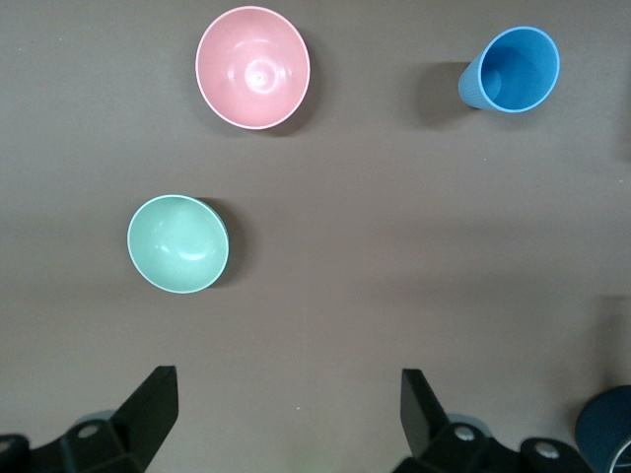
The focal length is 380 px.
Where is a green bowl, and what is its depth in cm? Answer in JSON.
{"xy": [175, 236], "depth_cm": 54.1}
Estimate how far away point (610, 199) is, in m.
0.518
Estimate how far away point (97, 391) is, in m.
0.620
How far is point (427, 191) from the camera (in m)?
0.525
